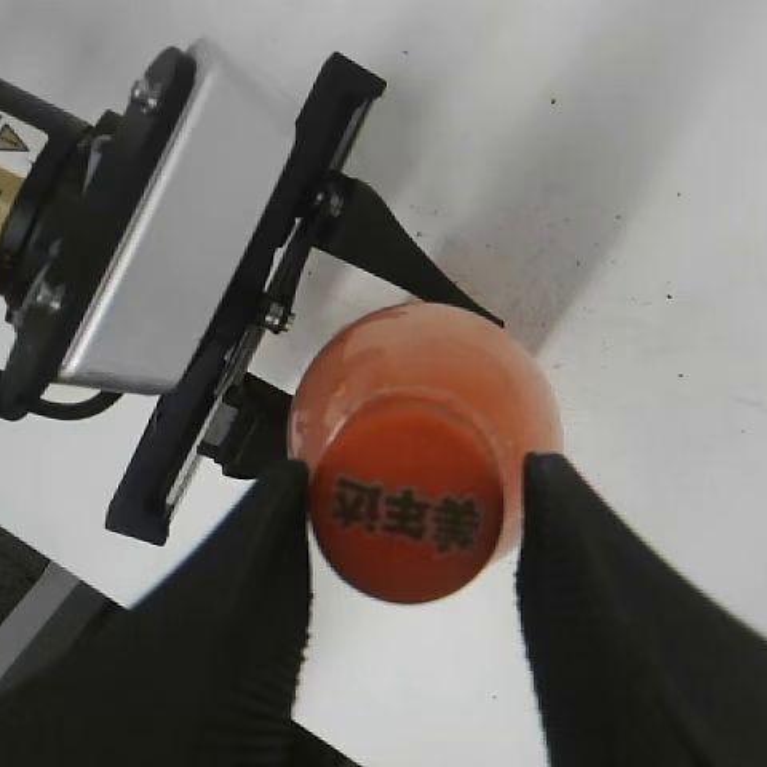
to point at the bottle how must the gripper move in left right and up down
I need it in metres.
0.000 metres right and 0.017 metres up
to point at the orange cap how must the gripper move in left right and up down
I need it in metres.
0.002 metres left and 0.009 metres up
to point at the label near x=3, y=147 how must the gripper move in left right and up down
A: 0.103 metres right and 0.038 metres up
B: 0.103 metres right and 0.038 metres down
C: 0.103 metres left and 0.038 metres down
D: 0.103 metres left and 0.038 metres up
D
Along the approach direction, how far is the label near x=3, y=147 past the fingertips?
A: 0.055 metres
B: 0.014 metres
C: 0.028 metres
D: 0.109 metres
D
